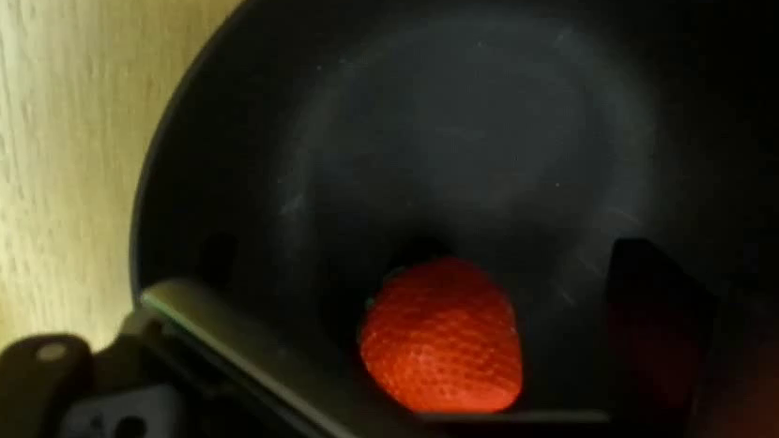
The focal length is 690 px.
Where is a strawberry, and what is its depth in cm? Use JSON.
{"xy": [440, 351], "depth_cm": 18.0}
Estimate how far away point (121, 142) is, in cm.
20.7
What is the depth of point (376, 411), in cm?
8.7
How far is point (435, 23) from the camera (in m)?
0.184
